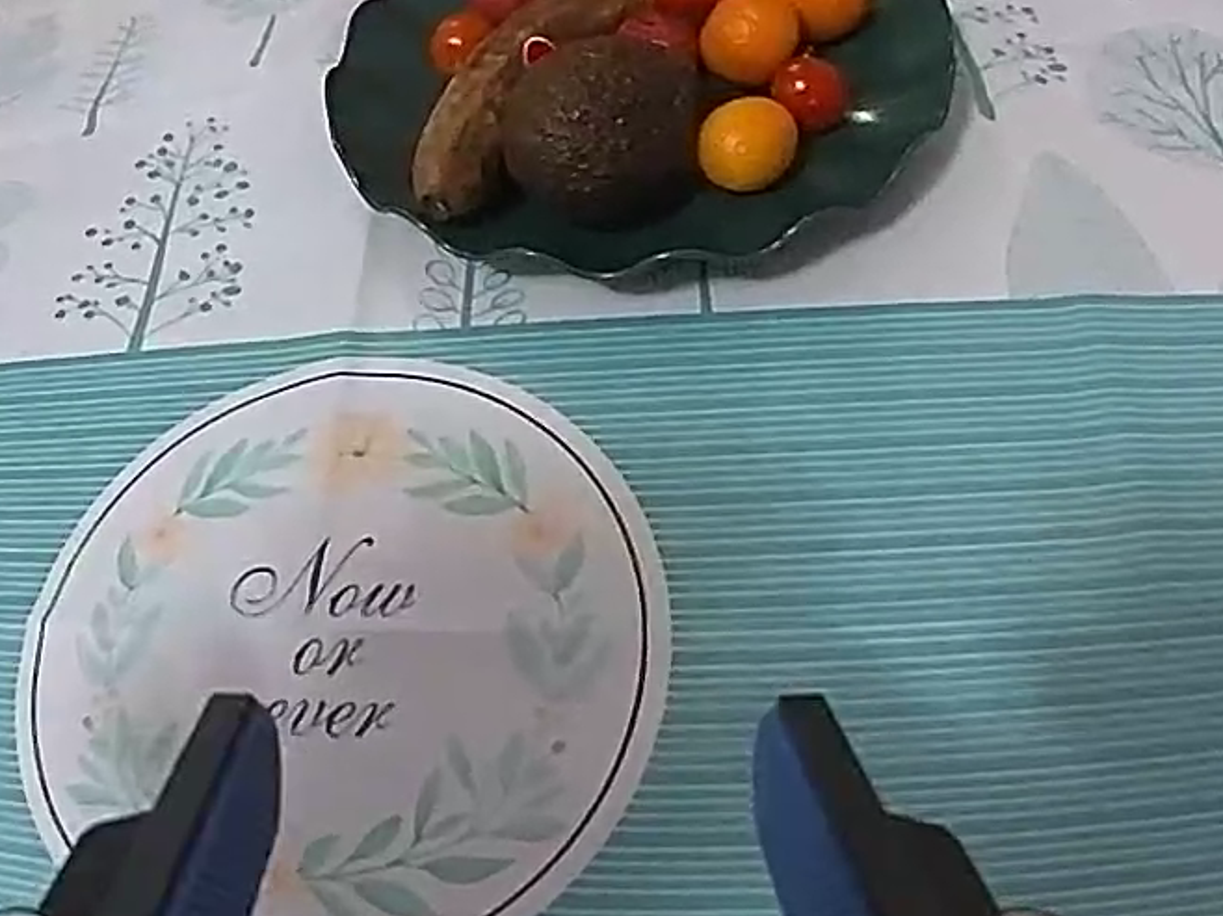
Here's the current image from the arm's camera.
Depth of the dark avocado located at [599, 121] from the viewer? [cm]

35.5 centimeters.

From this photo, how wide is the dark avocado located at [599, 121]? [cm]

6.3 centimeters.

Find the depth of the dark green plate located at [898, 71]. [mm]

395 millimeters.

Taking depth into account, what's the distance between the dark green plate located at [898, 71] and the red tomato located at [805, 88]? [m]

0.042 meters.

